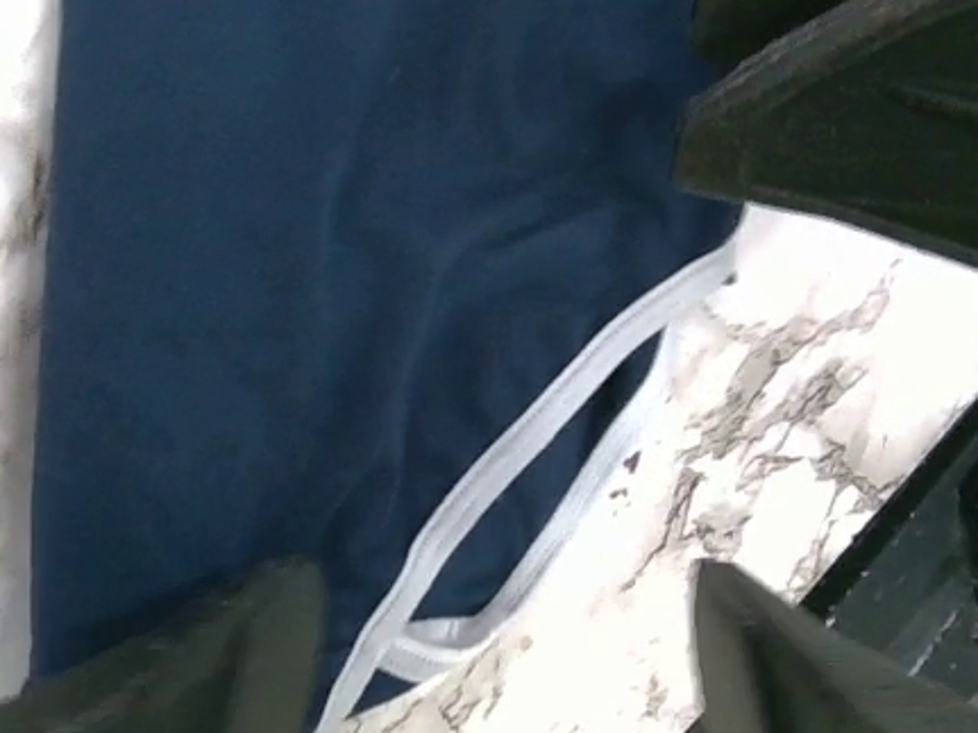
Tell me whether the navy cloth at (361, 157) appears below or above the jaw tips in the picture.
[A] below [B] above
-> B
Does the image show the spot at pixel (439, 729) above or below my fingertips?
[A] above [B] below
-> B
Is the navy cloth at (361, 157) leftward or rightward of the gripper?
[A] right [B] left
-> B
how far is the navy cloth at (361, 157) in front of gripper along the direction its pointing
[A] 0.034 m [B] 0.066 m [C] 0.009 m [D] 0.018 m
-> B
